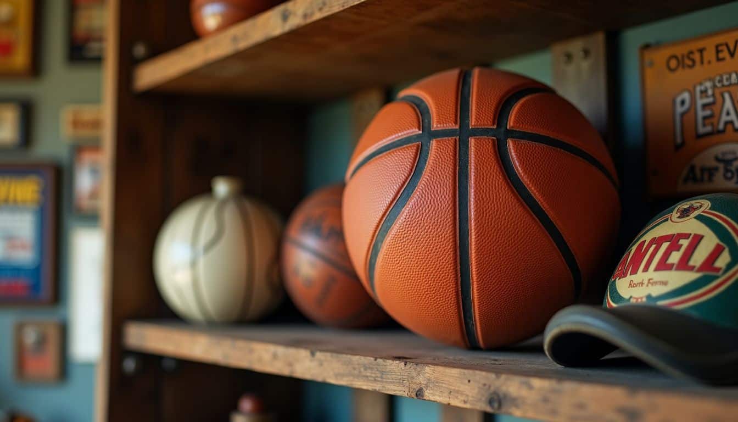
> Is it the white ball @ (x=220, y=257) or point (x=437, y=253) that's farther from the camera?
The white ball @ (x=220, y=257)
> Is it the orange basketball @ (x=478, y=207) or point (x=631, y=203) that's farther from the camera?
Point (x=631, y=203)
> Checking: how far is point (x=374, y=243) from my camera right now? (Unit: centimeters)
108.3 centimeters
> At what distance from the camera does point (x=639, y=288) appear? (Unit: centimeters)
96.7 centimeters
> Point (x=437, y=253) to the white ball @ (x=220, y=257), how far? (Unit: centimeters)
38.7 centimeters
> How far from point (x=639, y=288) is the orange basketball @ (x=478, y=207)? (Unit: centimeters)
15.1 centimeters
